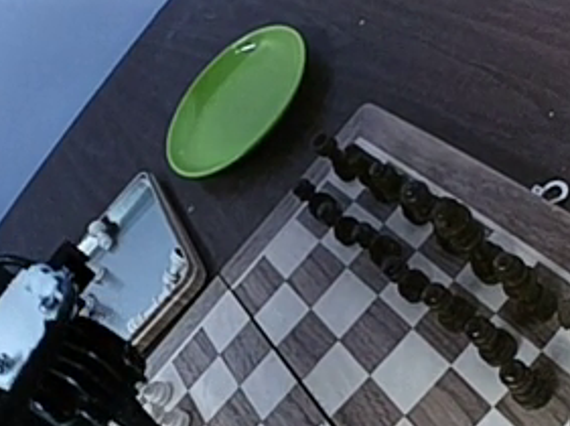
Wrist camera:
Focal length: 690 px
<question>Point (339, 102) or point (76, 216): which one is nearer the camera?</question>
<answer>Point (339, 102) is closest.</answer>
<question>Could you figure out which of point (528, 349) and point (220, 136) is farther away?</question>
<answer>point (220, 136)</answer>
<question>Estimate how far from the lens point (138, 274) is.</question>
<answer>54.6 cm from the camera.</answer>
